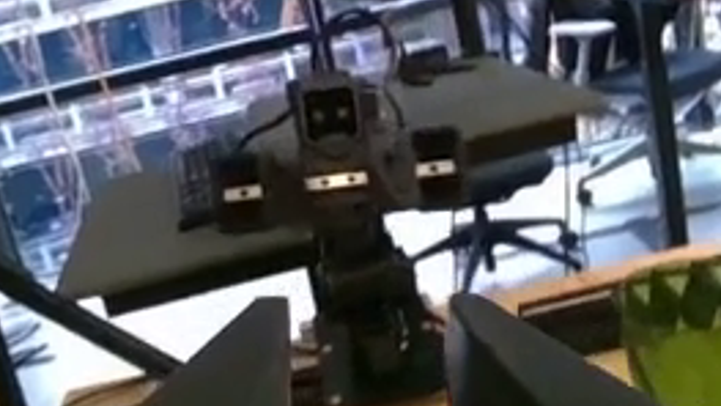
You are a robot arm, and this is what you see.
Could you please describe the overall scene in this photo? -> The view looks out between dark gripper fingers toward a black mechanical device standing in the middle, with a grey desk behind it. Wheeled office chairs and brightly lit racks with hanging cables are in the background. Part of a green object is visible at the lower right.
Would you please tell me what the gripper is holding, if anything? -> Nothing; it's empty.
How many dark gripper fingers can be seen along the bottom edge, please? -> There are two gripper fingers.
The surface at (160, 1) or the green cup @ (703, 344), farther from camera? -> The more distant is the surface at (160, 1).
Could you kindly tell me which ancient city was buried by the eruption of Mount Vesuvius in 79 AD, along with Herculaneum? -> Pompeii
